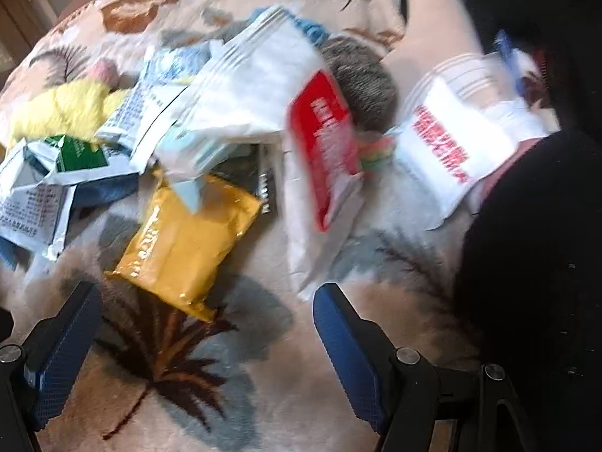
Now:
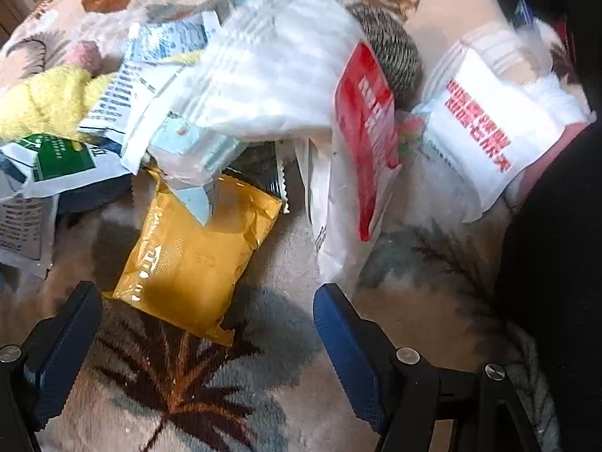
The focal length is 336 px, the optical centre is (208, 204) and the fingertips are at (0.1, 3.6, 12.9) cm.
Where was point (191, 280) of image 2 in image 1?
[181, 260]
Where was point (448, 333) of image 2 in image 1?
[408, 326]
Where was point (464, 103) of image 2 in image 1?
[429, 124]
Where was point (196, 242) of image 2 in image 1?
[187, 230]
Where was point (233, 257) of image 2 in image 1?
[216, 243]
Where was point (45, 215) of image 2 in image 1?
[61, 205]
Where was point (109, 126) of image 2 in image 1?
[122, 133]
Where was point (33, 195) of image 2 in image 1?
[55, 183]
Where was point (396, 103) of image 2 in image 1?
[359, 122]
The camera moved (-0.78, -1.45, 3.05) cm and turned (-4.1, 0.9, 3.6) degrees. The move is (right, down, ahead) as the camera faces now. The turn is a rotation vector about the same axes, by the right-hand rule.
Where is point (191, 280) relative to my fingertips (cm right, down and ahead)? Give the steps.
Same point in image 1: (181, 260)
Lens distortion: small
With the camera's turn undone = (181, 260) rotated by (4.1, -0.9, -3.6) degrees = (179, 237)
Shift in y = 237 - 280 = -43 px
Pixels from centre = 237 - 204 = 33 px
Depth = (focal length * move down - pixels from centre * move ahead) / shift = (336 * (-1.45) - 33 * 3.05) / (-43) = (-487.2 - 100.65) / (-43) = -587.85 / (-43) = 13.7 cm
Right of the camera = (x - centre x) * depth / focal length = (191 - 208) * 13.7 / 336 = -0.7 cm
Down from the camera = (y - centre y) * depth / focal length = (280 - 204) * 13.7 / 336 = 3.1 cm
Offset = (right, down, depth) - fingertips = (-0.7, 3.1, 13.7) - (0.1, 3.6, 12.9) = (-0.8, -0.5, 0.8) cm
Between the fingers? maybe
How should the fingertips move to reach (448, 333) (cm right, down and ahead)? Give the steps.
Same point in image 1: (408, 326)
Lens distortion: too large to triangulate
Depth ≈ 11.7 cm
Right of the camera ≈ 11.1 cm
Down from the camera ≈ 5.9 cm
Offset = (right, down, depth) - fingertips = (11.1, 5.9, 11.7) - (0.1, 3.6, 12.9) = (11.0, 2.3, -1.2) cm
Between the fingers? no
